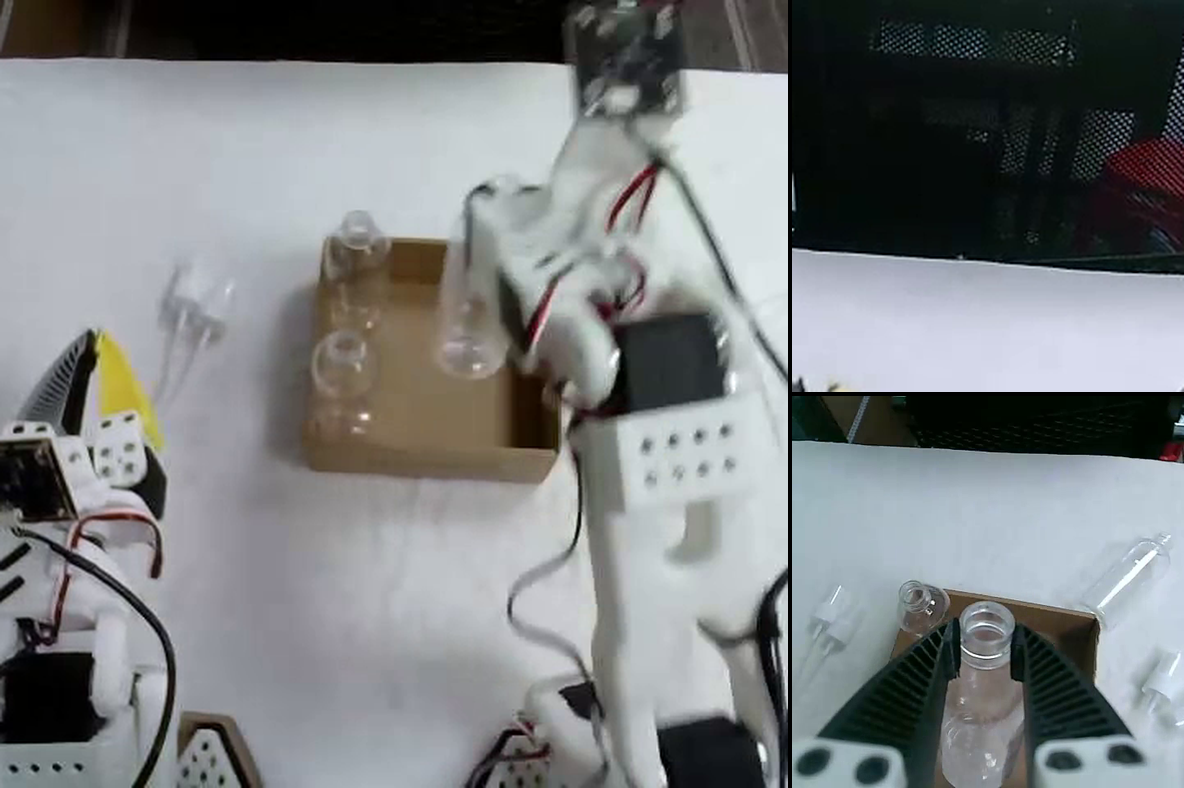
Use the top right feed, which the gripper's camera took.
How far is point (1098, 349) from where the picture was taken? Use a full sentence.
Point (1098, 349) sits 19.7 inches from the camera.
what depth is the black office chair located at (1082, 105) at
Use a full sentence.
The estimated depth of the black office chair located at (1082, 105) from the camera is 29.6 inches.
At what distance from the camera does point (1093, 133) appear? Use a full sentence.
From the lens, point (1093, 133) is about 30.2 inches away.
